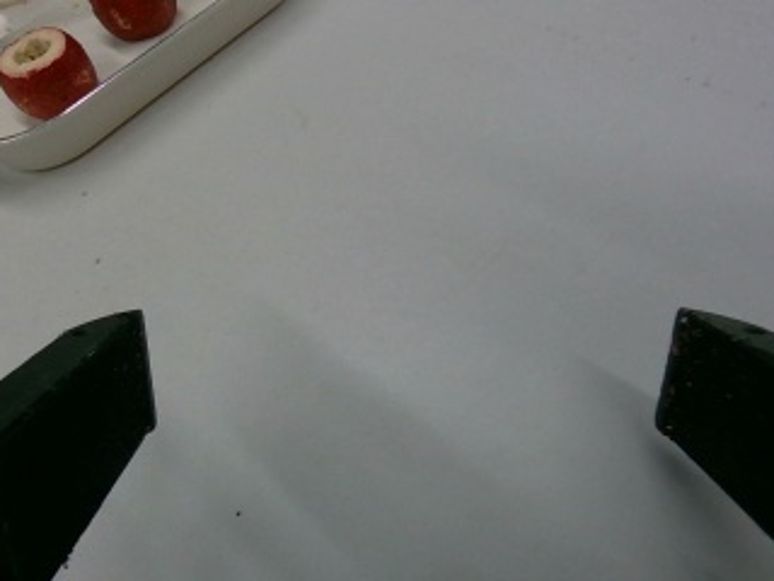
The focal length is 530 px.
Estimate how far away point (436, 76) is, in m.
0.169
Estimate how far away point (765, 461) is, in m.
0.068
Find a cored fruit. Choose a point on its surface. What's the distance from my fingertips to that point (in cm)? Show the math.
Where the fingertips would meet: at (396, 320), depth ≈ 11.2 cm
Cored fruit: at (47, 78), depth ≈ 17.2 cm
Ahead = object depth - fingertip depth = 17.2 - 11.2 = 6.0 cm
Right of the fingertips ≈ -11.0 cm
Down from the fingertips ≈ -7.6 cm
Straight-line distance = sqrt(ahead^2 + right^2 + down^2) = sqrt(6.0^2 + (-11.0)^2 + (-7.6)^2) = 14.7 cm
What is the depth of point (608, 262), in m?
0.123
